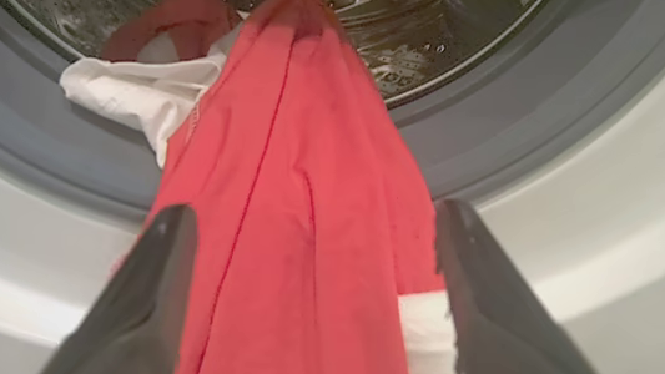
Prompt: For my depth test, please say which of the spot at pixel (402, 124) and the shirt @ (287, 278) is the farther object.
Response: The spot at pixel (402, 124) is further.

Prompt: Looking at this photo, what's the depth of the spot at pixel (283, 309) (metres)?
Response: It's roughly 0.26 metres from the lens.

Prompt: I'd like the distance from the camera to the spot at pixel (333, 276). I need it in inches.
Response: Looks like 10 inches.

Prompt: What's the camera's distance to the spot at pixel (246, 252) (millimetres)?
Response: Close to 251 millimetres.

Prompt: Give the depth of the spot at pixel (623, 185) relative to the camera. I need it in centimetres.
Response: Looks like 27 centimetres.

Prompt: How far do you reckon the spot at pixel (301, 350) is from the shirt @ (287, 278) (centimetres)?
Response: Approximately 3 centimetres.

